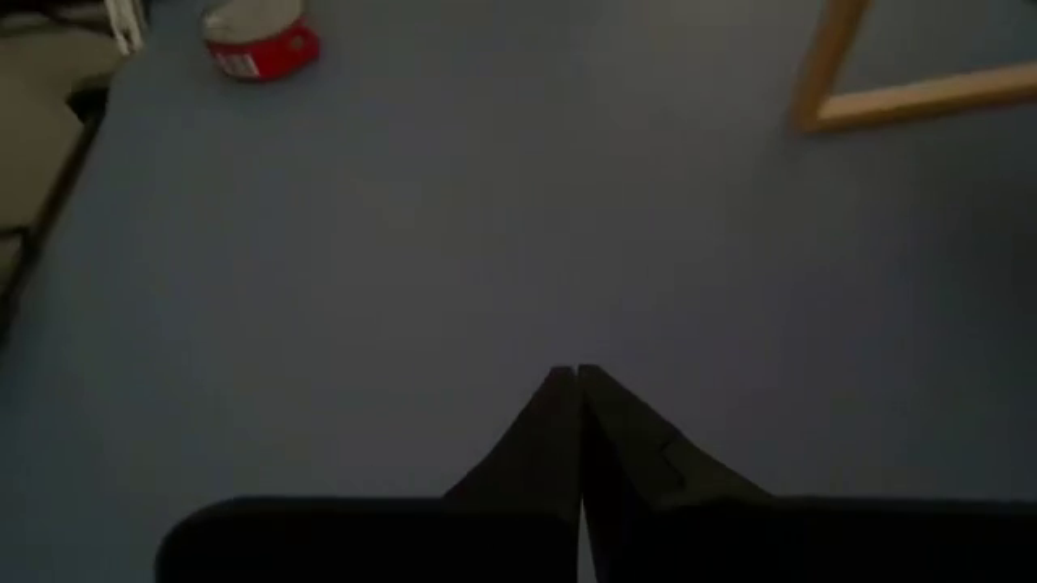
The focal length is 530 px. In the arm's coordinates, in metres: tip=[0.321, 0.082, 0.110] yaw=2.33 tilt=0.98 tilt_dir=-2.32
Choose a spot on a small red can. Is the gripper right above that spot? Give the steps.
Small red can: pixel (261, 38)
Spot straight below the gripper: (577, 521)
Offset right in the picture ≈ -0.212 m
Offset up in the picture ≈ 0.328 m
Picture right, in the arm's axes = (cos(yaw), sin(yaw)) = (cos(2.33), sin(2.33)) = (-0.688, 0.725)
Picture up, in the arm's axes = (-sin(yaw), cos(yaw)) = (-0.725, -0.688)
Move = offset right × picture right + offset up × picture up = -0.212 × (-0.688, 0.725) + 0.328 × (-0.725, -0.688) = (-0.092, -0.379) m
New position = tip + move = (0.321, 0.082) + (-0.092, -0.379) = (0.229, -0.297) m
Distance to move = √((-0.092)² + (-0.379)²) = 0.390 m
Lined up (within 0.02 m)? 0.390 ≥ 0.02, so no
